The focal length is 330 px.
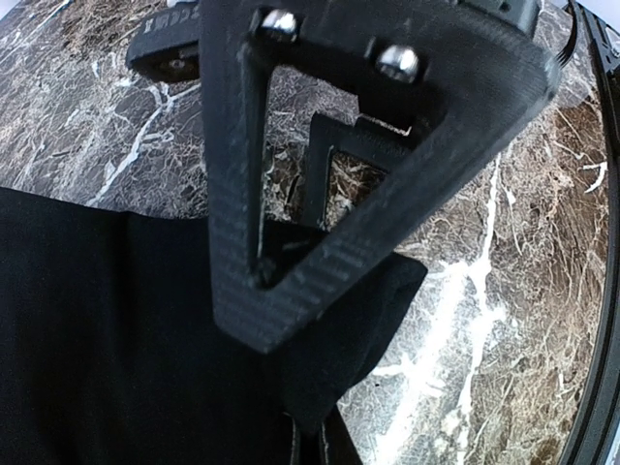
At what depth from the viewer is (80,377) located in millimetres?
135

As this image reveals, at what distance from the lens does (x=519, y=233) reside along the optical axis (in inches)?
6.90

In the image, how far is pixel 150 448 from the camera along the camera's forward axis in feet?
0.414

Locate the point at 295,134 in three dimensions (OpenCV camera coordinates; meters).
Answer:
(-0.003, -0.058, 0.189)

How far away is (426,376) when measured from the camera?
15.0 centimetres

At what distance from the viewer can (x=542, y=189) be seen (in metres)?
0.186

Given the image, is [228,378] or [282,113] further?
[282,113]

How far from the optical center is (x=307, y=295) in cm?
6.3

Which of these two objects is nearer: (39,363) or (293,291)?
(293,291)

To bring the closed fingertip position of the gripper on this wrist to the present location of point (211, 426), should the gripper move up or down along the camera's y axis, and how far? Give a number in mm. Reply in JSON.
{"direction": "down", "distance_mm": 36}

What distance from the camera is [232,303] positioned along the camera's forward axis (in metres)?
0.069

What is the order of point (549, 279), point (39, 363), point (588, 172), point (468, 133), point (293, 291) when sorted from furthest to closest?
point (588, 172), point (549, 279), point (39, 363), point (293, 291), point (468, 133)

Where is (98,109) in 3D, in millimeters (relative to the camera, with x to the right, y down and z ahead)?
(-144, -88, 194)

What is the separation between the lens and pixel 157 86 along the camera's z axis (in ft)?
0.655

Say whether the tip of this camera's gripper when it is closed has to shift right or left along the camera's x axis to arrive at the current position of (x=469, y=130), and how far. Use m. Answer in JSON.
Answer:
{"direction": "right", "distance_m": 0.022}

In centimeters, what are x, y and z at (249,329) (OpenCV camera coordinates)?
(-1.1, 2.1, 6.9)

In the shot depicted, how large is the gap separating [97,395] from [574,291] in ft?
0.947

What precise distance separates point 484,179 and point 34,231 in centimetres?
28.1

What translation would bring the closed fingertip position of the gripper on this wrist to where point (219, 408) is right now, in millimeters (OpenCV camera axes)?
(-40, 27, 44)

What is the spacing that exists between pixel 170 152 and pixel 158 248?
0.061 meters

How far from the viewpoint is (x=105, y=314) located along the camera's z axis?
0.479 ft

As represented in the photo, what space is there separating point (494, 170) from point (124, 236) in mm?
225

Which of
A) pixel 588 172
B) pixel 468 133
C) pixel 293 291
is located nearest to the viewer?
pixel 468 133

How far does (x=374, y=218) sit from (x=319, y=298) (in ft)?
0.065

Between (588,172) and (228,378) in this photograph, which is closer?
(228,378)

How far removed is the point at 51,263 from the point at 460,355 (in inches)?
9.10

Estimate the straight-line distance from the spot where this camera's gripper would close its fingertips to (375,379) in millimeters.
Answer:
69
